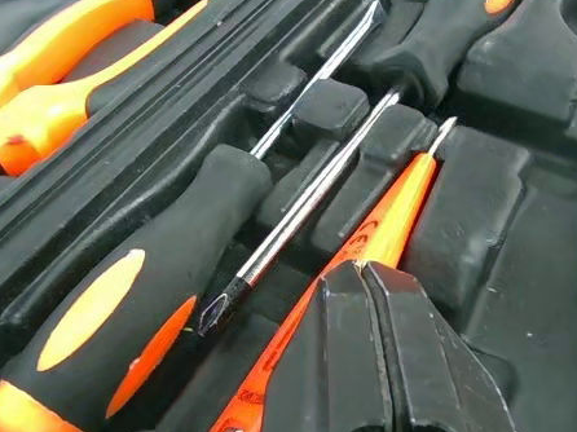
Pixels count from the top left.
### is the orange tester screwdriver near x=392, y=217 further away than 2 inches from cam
Yes

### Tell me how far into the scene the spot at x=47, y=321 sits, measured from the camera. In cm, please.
10.6 centimeters

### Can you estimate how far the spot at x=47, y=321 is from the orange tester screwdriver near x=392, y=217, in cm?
7.7 centimeters

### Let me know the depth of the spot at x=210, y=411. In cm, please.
10.5 centimeters

